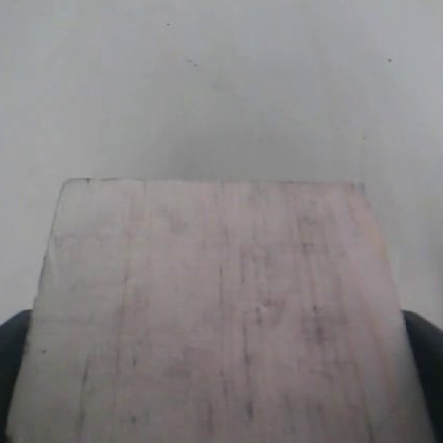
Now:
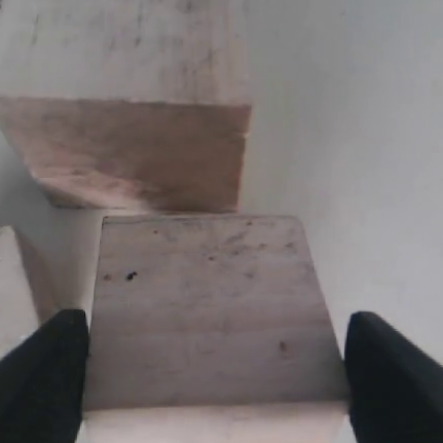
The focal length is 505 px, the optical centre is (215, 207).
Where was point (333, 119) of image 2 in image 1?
out of view
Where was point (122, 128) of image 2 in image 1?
out of view
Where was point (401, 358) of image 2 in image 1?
on the gripper
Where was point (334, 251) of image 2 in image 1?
out of view
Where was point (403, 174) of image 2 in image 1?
out of view
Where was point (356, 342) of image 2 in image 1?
on the gripper
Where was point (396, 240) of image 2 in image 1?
out of view
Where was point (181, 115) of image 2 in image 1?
out of view
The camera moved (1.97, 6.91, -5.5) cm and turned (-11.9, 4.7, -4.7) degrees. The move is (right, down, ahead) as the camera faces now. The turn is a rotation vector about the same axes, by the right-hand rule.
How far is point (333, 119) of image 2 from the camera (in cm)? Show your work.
Match in image 1: out of view, so can't triangulate
Depth by eye: about 23.9 cm
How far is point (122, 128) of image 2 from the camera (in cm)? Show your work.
Match in image 1: out of view, so can't triangulate
Depth by eye: about 16.0 cm
